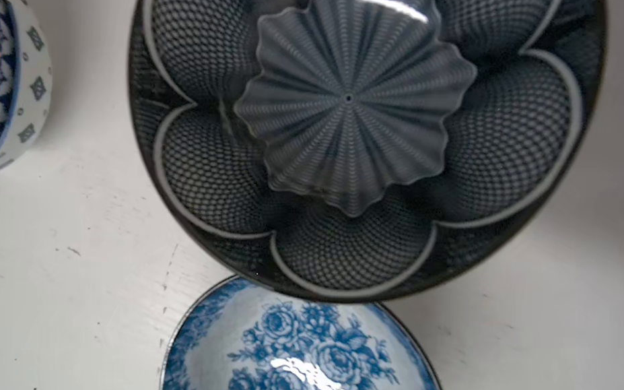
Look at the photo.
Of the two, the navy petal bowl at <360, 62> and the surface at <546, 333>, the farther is the surface at <546, 333>.
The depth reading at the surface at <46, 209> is 25.7 centimetres.
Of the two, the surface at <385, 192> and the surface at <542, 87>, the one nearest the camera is the surface at <542, 87>.
